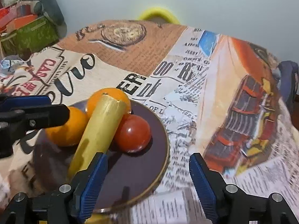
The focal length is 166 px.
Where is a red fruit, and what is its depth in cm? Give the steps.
Pixel: (132, 133)
Opposite edges: (125, 152), (142, 117)
Apparent size = sqrt((142 - 125)**2 + (152 - 117)**2) = 39 px
Actual size ~ 4.9 cm
Depth = focal length * actual size / apparent size = 166 * 4.9 / 39 = 20.9 cm
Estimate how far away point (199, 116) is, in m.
0.26
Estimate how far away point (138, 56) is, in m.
0.39
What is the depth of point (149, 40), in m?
0.43
